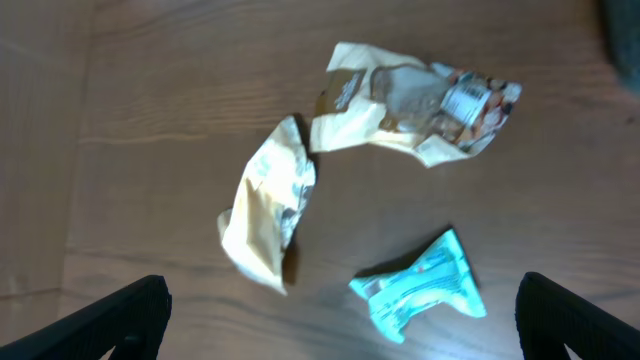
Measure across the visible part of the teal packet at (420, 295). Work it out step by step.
Actual span: about 11.5 cm
Opposite edges: (372, 321), (471, 270)
Span in pixels = sqrt((471 - 372)^2 + (321 - 270)^2) = 111 px
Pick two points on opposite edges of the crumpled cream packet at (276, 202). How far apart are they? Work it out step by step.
Actual span: about 8.7 cm
Opposite edges: (237, 192), (304, 209)
Span in pixels = sqrt((304 - 237)^2 + (209 - 192)^2) = 69 px
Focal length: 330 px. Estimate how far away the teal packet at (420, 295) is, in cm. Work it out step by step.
Depth = focal length * actual span / span in pixels = 330 * 11.5 / 111 = 34.2 cm
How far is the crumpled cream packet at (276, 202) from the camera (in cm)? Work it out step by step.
Depth = focal length * actual span / span in pixels = 330 * 8.7 / 69 = 41.6 cm
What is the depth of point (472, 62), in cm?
37.6
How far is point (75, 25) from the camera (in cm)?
59.3
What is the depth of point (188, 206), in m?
0.486
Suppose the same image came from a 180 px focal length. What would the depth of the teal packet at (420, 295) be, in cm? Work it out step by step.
Depth = focal length * actual span / span in pixels = 180 * 11.5 / 111 = 18.6 cm
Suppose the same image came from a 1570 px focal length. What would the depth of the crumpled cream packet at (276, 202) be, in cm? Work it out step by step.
Depth = focal length * actual span / span in pixels = 1570 * 8.7 / 69 = 198.0 cm
